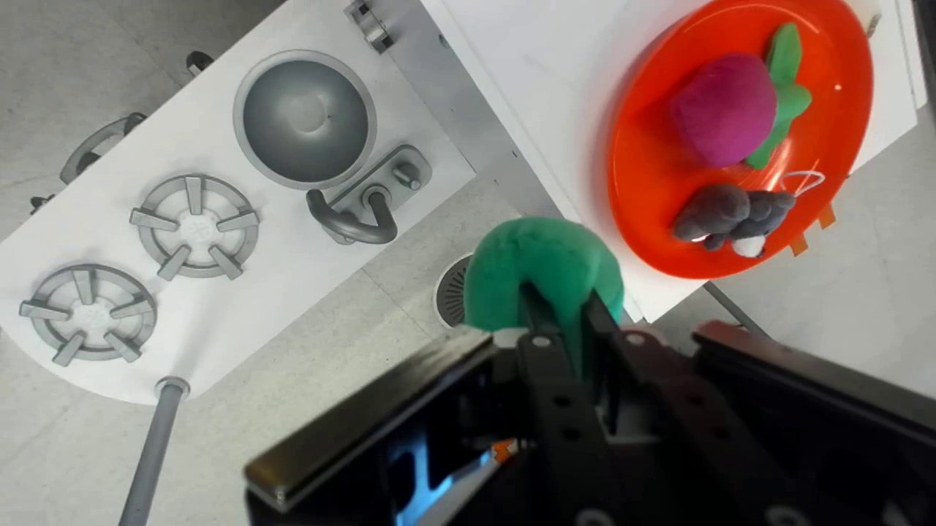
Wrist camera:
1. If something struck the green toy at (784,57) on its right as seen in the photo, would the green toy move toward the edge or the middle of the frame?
the middle
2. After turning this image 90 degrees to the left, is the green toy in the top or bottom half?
top
